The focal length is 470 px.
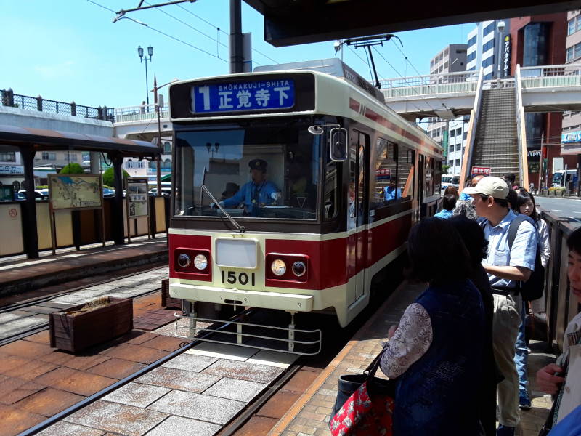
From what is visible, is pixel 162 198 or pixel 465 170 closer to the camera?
pixel 162 198

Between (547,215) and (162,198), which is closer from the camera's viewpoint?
(547,215)

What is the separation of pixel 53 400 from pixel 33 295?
15.2 ft

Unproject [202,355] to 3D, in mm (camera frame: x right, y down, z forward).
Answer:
(-1016, 1585, 5449)

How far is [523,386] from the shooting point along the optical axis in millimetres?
3748

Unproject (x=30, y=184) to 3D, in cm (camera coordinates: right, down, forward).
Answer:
(-579, -75, 1055)

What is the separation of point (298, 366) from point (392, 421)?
315 centimetres

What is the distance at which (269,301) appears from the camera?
5.11 metres

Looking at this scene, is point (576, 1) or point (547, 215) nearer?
point (576, 1)

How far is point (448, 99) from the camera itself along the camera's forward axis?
95.2 feet

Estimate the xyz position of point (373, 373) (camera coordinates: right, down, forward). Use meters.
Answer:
(0.40, 0.74, 2.26)

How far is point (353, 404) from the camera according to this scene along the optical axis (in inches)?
86.9

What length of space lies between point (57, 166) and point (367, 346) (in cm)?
5613

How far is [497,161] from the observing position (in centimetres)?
2133

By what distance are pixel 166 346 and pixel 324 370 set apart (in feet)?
7.37

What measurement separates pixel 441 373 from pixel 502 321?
1272 millimetres

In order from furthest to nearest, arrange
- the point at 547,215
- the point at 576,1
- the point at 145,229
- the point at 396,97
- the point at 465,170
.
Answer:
the point at 396,97 → the point at 465,170 → the point at 145,229 → the point at 547,215 → the point at 576,1

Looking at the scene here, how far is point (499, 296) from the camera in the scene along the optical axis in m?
3.22

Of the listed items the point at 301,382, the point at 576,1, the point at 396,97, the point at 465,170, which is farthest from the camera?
the point at 396,97

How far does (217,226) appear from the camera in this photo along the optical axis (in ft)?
17.5

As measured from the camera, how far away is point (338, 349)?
19.1 ft

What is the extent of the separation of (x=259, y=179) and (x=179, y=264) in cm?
144

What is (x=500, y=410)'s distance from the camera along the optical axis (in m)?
3.21
